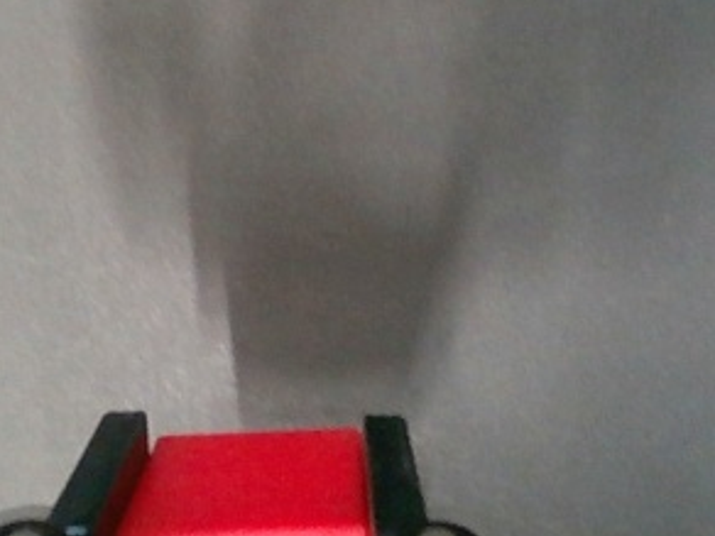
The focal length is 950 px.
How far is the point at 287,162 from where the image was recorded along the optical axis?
175 millimetres

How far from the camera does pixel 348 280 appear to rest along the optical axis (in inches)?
7.20

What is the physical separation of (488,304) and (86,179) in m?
0.08

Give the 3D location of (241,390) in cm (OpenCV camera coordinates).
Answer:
(-2.3, 2.4, 19.1)

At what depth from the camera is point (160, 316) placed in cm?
18.5

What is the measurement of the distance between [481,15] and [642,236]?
0.05 meters

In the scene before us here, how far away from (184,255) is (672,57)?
0.10 m

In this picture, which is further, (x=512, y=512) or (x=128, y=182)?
(x=512, y=512)

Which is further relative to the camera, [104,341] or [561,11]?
[104,341]

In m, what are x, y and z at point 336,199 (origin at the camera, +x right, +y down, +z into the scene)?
(-0.004, -0.013, 0.177)

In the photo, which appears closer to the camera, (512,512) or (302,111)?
(302,111)

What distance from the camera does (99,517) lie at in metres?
0.13

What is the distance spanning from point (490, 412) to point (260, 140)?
70mm

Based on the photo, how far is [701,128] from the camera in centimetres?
17.4

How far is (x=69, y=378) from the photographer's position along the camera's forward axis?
18.9 cm

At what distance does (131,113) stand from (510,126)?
0.07 metres

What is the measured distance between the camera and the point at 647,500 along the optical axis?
20.0cm

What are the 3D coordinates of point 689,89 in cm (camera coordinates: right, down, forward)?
(5.9, -3.2, 17.1)

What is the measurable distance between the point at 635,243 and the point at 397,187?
0.05 m

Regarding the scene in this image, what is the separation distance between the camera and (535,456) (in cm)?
19.7

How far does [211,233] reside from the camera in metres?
0.18
